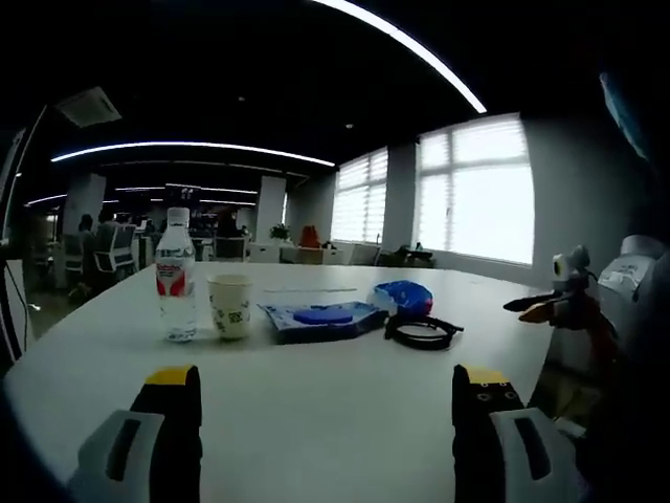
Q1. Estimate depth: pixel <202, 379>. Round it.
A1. Roughly 7 inches.

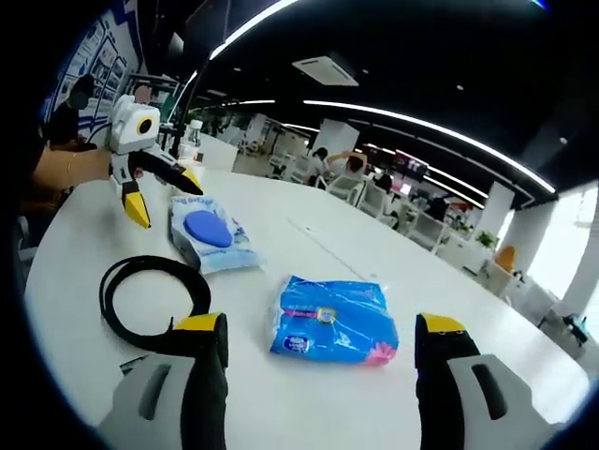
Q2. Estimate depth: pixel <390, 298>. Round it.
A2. Roughly 13 inches.

